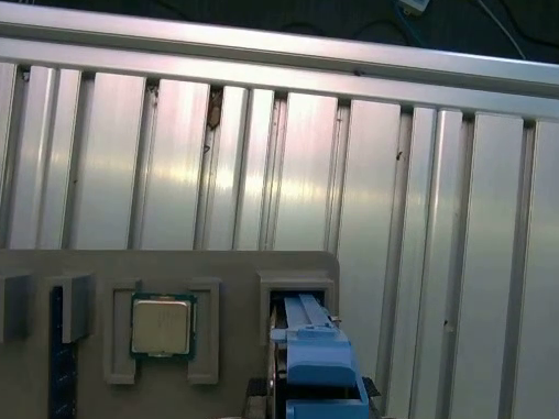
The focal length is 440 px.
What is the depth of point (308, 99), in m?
0.273
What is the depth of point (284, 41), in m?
0.271
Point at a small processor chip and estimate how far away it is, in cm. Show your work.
Pixel: (162, 318)
Opposite edges: (132, 324), (193, 326)
Size in the image = sqrt((193 - 132)**2 + (326 - 324)**2) = 61 px
Actual size ~ 3.4 cm
Distance from the camera = focal length * actual size / size in the image = 440 * 3.4 / 61 = 24.5 cm
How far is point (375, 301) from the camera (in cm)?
27.0
